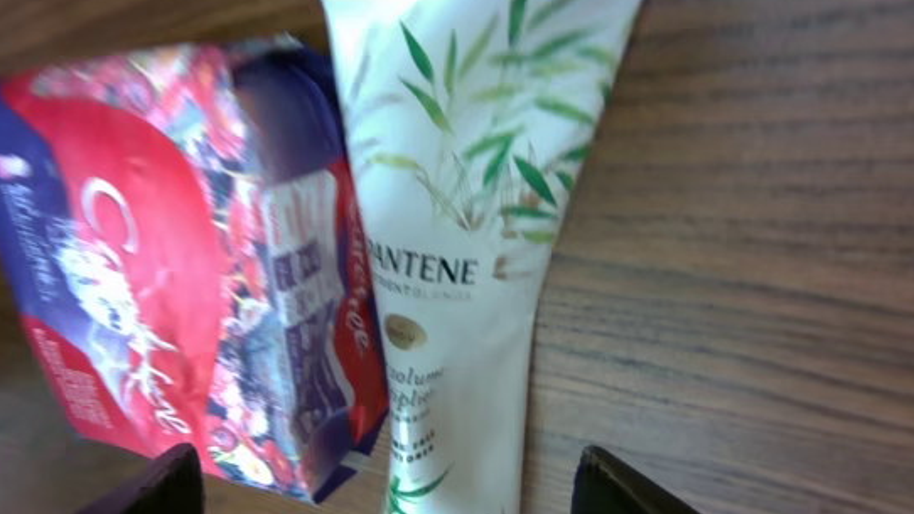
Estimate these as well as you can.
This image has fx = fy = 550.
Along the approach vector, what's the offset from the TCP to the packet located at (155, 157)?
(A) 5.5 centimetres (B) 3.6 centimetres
(A) 5.5 centimetres
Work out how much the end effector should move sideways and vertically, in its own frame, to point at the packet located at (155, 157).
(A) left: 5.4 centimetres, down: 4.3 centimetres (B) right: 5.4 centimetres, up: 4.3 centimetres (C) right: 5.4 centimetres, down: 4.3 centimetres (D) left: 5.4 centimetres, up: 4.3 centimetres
(D) left: 5.4 centimetres, up: 4.3 centimetres
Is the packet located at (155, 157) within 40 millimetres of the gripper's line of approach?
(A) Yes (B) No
(B) No
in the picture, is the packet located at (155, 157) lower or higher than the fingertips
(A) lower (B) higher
(B) higher
